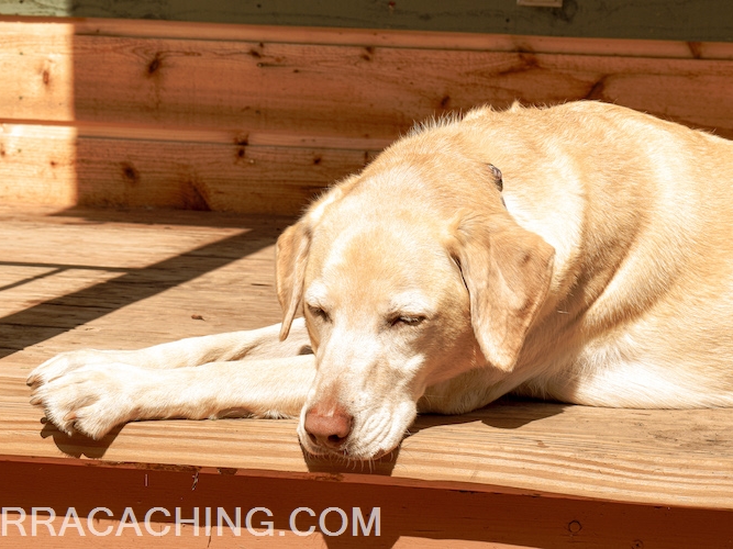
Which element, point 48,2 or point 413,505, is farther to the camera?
point 48,2

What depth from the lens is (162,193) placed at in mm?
5937

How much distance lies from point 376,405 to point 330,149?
3.62 meters

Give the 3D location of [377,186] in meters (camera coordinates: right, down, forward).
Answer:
(0.03, -0.23, 2.45)

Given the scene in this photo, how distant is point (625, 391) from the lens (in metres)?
2.72

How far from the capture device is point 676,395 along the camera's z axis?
2737mm

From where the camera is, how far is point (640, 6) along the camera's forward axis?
5247 millimetres

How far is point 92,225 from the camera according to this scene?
17.3 ft

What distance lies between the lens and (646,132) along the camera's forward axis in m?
2.83

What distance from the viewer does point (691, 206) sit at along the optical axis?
271 centimetres

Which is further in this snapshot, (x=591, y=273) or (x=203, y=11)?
(x=203, y=11)

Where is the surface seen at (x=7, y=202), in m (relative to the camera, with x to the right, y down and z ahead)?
(-2.22, -0.44, 5.92)

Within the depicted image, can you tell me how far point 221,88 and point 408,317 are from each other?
384cm

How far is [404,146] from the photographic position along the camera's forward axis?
8.95 feet

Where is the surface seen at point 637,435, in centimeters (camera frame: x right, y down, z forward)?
(70, 42, 244)

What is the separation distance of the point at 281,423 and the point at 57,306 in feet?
4.73

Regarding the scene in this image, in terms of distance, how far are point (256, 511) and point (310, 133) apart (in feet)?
11.4

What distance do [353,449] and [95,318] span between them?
1.52m

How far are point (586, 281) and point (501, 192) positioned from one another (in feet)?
1.14

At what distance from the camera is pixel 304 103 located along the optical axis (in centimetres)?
568
